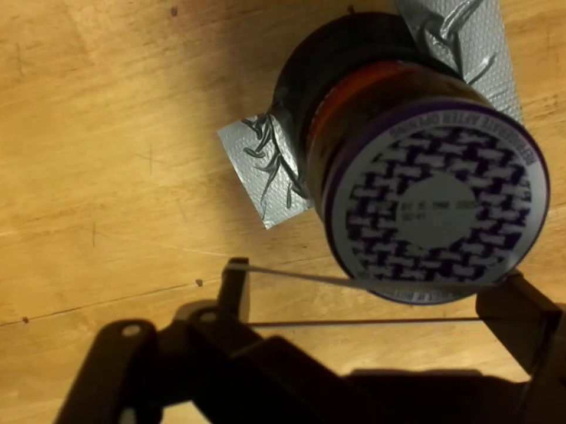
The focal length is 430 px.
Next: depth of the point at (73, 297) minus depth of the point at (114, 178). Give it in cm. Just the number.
4.2
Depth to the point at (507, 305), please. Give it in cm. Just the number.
14.0
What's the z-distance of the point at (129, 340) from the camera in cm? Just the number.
10.3
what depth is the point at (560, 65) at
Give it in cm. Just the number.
23.1
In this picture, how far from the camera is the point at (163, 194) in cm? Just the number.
26.9
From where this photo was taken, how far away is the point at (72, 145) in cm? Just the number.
25.6
